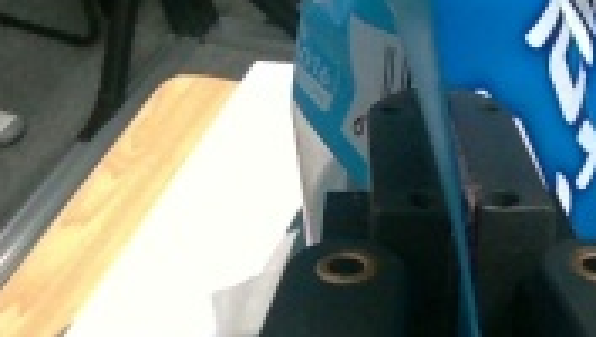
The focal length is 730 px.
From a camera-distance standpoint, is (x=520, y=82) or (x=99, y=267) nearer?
(x=520, y=82)

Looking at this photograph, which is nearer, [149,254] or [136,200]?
[149,254]

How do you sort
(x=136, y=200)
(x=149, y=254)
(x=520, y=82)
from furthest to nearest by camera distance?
(x=136, y=200)
(x=149, y=254)
(x=520, y=82)

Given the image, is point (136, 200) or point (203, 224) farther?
point (136, 200)

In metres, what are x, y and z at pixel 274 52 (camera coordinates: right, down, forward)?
(-0.048, -0.253, 1.587)

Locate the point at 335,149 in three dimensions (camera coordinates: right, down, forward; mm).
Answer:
(8, -4, 144)

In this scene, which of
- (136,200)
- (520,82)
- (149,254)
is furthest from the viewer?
(136,200)

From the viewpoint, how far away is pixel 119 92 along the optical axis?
1563mm

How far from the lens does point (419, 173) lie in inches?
3.35

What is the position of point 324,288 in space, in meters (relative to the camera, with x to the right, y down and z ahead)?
(0.003, 0.011, 0.071)

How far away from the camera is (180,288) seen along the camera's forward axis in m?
0.471

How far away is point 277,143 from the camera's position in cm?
53.5

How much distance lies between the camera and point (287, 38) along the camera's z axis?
1610 mm

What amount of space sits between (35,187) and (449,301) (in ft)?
4.950

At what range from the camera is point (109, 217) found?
548 millimetres

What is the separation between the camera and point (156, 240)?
1.643 ft

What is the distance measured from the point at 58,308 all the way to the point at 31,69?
135.8 cm

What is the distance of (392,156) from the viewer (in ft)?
0.296

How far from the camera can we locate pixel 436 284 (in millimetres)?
78

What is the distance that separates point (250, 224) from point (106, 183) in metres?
0.142

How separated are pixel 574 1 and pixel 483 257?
80mm

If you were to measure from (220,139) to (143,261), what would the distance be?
10.9 centimetres
